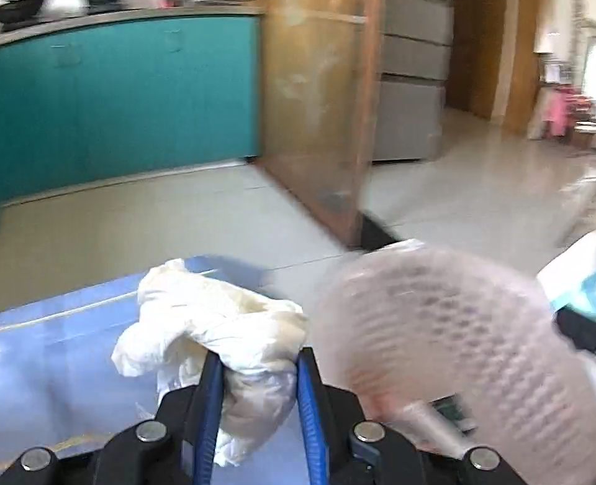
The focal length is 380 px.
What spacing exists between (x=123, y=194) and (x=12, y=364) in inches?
54.39

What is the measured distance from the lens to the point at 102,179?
1.54 meters

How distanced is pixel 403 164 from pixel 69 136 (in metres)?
1.74

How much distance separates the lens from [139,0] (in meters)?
1.56

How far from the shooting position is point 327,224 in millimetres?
1375

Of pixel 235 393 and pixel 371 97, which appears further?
pixel 371 97

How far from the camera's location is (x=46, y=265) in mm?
1056

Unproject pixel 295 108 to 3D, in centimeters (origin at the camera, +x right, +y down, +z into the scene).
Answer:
(-0.4, -52.7, 144.1)

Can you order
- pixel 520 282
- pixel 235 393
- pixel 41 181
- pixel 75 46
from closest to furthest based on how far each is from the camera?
pixel 235 393 → pixel 520 282 → pixel 75 46 → pixel 41 181

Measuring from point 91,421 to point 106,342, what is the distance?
82 millimetres

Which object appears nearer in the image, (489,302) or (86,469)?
(86,469)

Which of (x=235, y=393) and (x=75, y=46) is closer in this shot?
(x=235, y=393)

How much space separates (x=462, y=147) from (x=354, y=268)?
9.011ft

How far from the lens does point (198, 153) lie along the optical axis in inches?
67.40

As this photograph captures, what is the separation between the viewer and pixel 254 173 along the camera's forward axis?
1.79 m

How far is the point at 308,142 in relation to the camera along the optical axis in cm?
140.1

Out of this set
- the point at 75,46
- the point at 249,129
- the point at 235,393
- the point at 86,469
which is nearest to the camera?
the point at 86,469

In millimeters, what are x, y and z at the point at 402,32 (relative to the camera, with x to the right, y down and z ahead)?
(546, -1054, 1662)

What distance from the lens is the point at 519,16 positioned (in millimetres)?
3085

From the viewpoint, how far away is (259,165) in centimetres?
186.7

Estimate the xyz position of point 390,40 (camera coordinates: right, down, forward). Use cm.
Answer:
(47.7, -99.6, 166.1)

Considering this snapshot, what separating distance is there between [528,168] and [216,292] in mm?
3086

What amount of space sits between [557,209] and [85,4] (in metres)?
2.72
